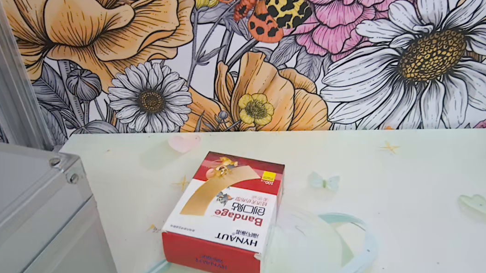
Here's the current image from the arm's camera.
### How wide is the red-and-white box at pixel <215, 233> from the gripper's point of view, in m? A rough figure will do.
0.10 m

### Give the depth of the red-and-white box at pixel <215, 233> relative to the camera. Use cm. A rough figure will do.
30 cm

